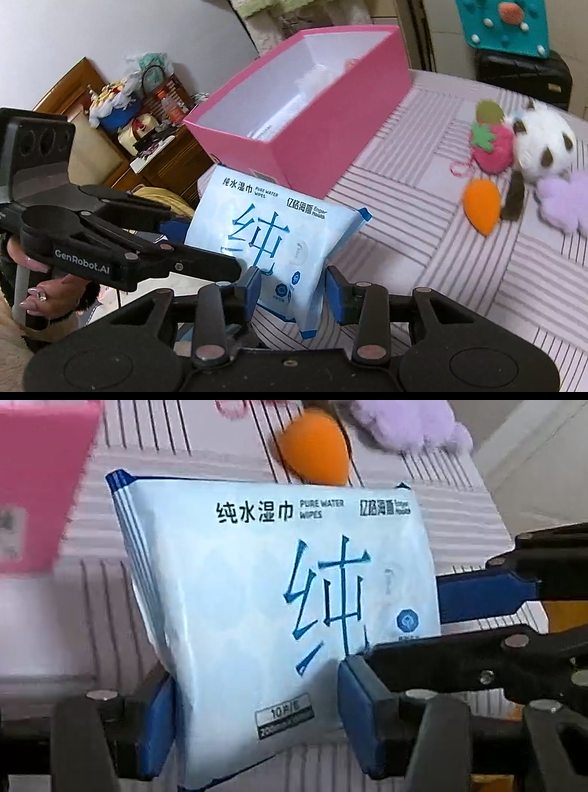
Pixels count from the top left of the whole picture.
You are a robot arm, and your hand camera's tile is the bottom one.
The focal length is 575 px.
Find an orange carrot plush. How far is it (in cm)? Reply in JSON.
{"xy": [313, 443], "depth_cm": 35.3}
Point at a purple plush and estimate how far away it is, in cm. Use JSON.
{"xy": [404, 416], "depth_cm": 41.3}
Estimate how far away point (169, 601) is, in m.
0.135
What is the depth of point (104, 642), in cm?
25.1
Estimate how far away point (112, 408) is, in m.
0.337
